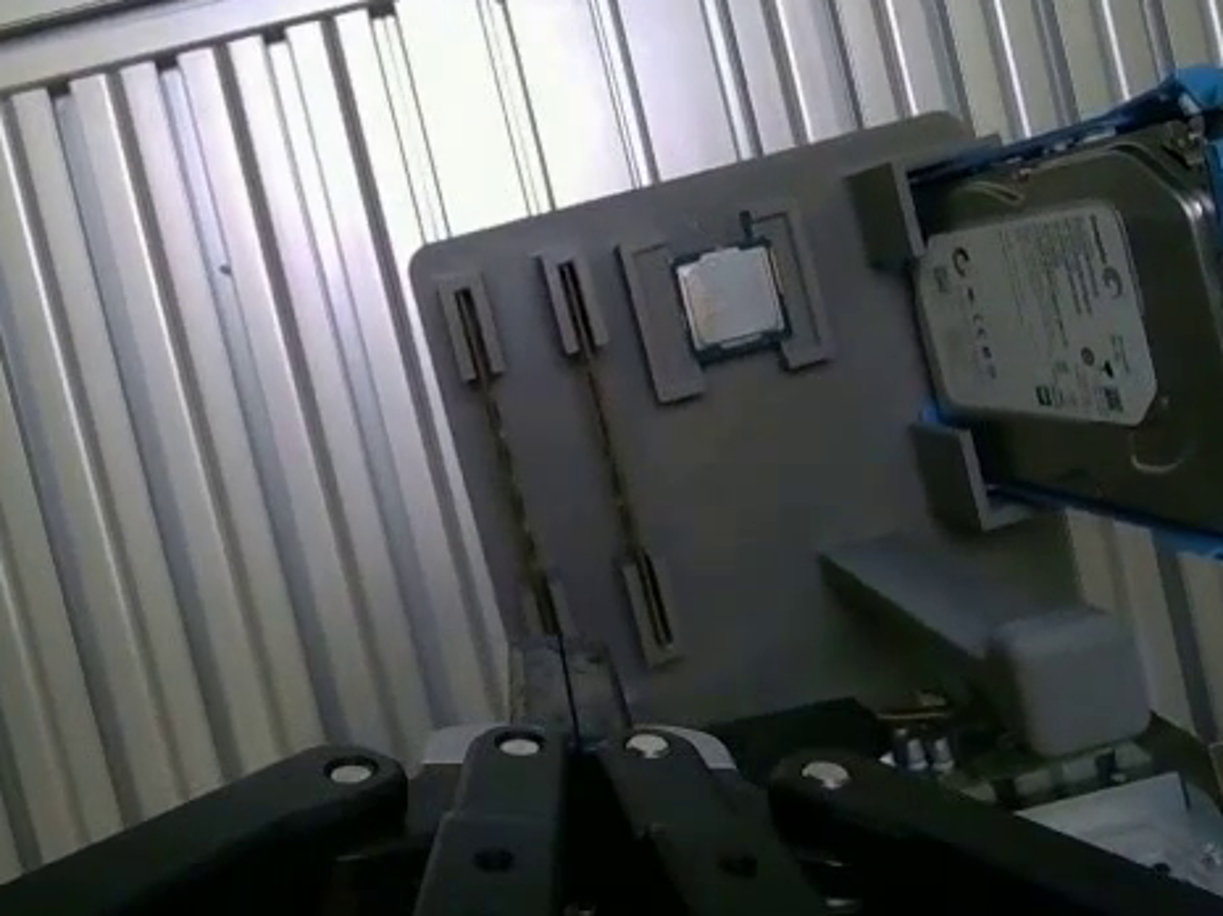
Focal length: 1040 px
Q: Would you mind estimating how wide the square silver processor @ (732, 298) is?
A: 3.3 centimeters
